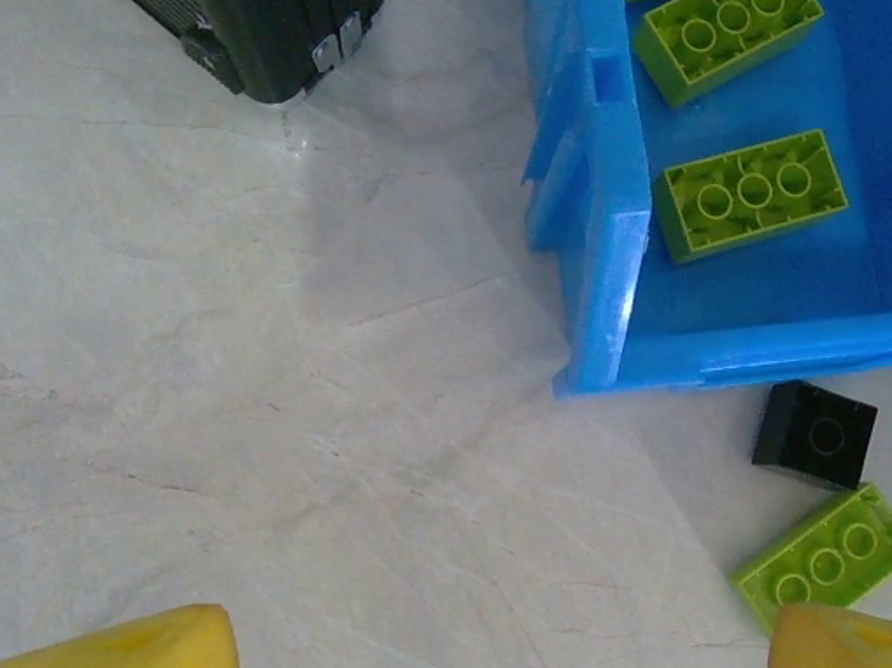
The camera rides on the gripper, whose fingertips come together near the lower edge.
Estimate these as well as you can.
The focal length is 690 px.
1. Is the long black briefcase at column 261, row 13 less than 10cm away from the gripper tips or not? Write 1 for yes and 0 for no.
0
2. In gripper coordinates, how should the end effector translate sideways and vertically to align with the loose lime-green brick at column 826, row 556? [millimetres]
Right: 122mm, then down: 97mm.
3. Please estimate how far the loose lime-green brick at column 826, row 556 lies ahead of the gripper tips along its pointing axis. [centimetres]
13.1cm.
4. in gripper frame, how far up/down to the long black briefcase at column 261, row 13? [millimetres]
Up: 82mm.
